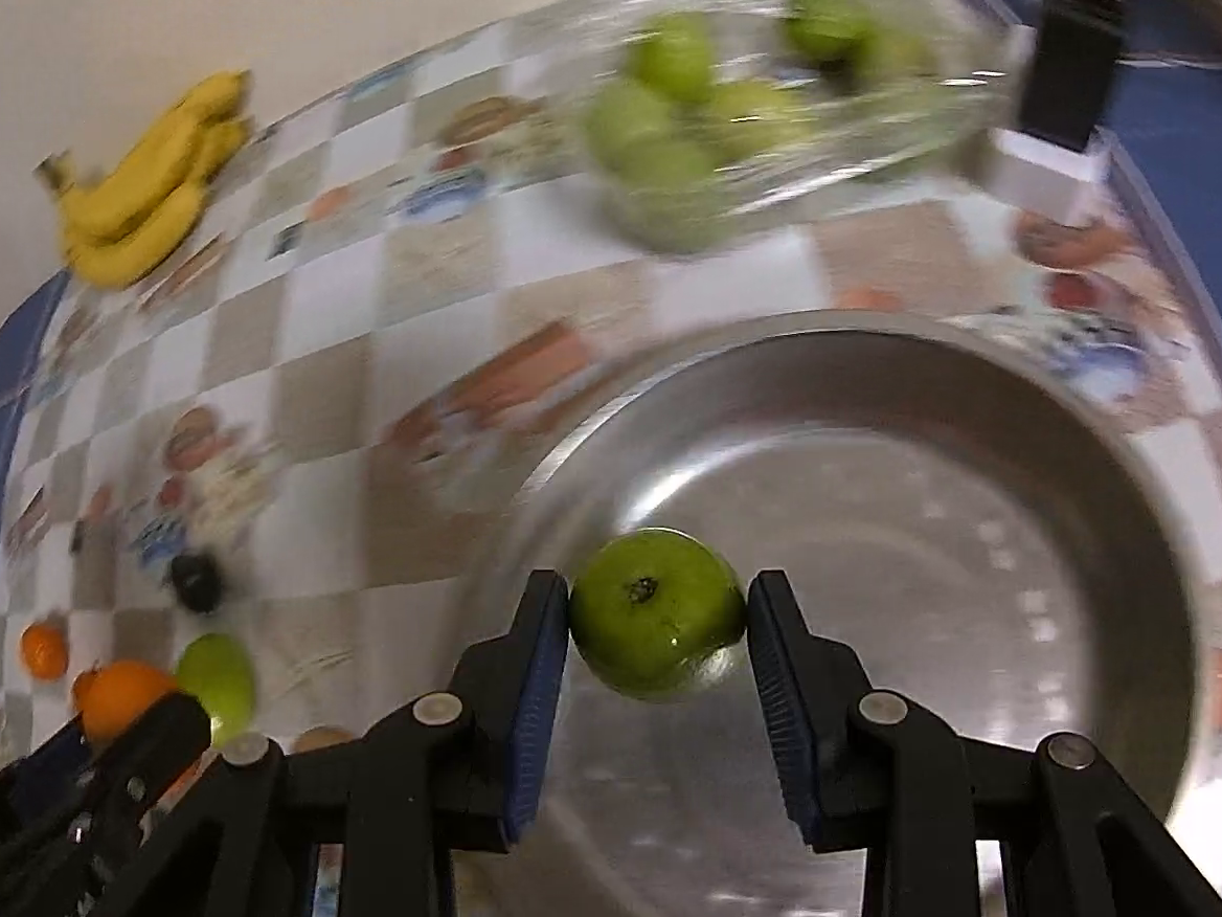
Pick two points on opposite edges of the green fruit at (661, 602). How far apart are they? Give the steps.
Real size ≈ 3.1 cm
Edges: (598, 674), (709, 549)
Size in pixels = sqrt((709 - 598)^2 + (674 - 549)^2) = 167 px
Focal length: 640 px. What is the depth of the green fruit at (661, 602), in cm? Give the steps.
Distance = focal length * real size / size in pixels = 640 * 3.1 / 167 = 11.9 cm
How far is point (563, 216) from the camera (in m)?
0.282
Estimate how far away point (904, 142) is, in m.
0.217
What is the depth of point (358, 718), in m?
0.209
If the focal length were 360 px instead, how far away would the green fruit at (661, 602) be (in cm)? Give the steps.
Distance = focal length * real size / size in pixels = 360 * 3.1 / 167 = 6.7 cm
